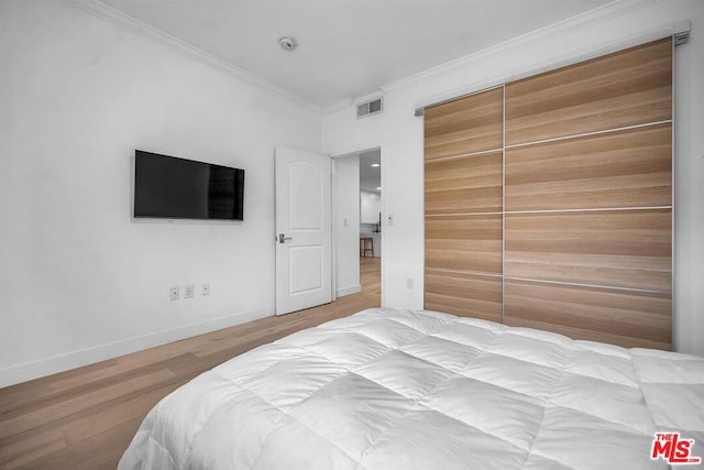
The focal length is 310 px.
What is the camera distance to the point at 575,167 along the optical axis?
243 cm

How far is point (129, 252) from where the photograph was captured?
2.55m

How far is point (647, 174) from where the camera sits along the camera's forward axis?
2166 mm

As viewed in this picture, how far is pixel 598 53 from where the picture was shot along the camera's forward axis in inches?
93.3

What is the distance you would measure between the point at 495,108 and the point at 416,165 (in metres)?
0.94

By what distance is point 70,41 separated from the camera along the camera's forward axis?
2.26 m

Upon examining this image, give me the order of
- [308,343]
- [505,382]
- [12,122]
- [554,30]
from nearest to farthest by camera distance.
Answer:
[505,382] → [308,343] → [12,122] → [554,30]

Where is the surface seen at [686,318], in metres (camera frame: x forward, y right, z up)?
(2.15, 2.33, -0.58)

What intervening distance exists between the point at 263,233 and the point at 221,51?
1.88 metres

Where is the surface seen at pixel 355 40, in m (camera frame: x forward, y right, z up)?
(2.81, 0.04, 1.77)

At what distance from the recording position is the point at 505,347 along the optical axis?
122cm

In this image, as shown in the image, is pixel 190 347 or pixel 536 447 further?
pixel 190 347

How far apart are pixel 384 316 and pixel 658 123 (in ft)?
7.72

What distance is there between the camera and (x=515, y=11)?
247 cm

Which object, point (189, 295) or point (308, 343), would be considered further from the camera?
point (189, 295)

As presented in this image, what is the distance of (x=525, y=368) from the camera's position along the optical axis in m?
1.03

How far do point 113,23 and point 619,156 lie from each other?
13.2 ft

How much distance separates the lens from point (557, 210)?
2.50m

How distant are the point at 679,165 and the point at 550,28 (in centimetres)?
150

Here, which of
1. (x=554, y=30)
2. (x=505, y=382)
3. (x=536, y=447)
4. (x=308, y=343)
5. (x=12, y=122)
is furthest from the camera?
(x=554, y=30)

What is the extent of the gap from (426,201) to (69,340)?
3255mm

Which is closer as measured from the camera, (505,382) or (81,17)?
(505,382)

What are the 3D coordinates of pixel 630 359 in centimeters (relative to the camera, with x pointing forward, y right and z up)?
(112, 101, -45)
